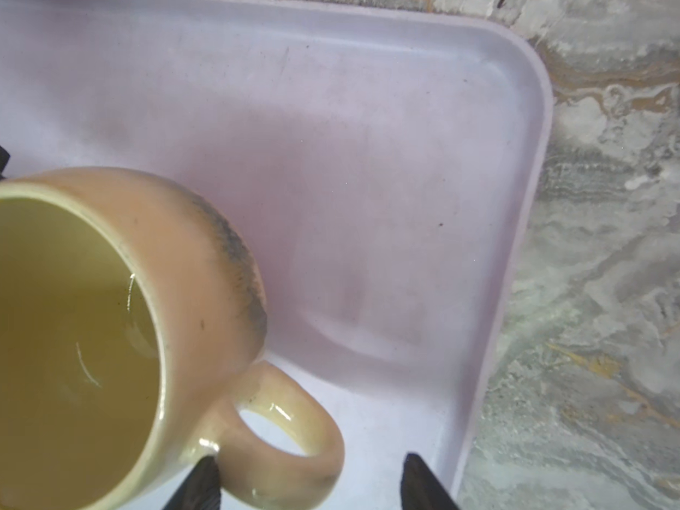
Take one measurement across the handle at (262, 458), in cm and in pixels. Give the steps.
True span ~ 3.5 cm
Edge pixels: (231, 493), (316, 400)
Span in pixels = sqrt((316 - 231)**2 + (493 - 400)**2) = 126 px
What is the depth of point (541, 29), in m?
0.15
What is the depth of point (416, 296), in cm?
15.6
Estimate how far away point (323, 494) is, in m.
0.10
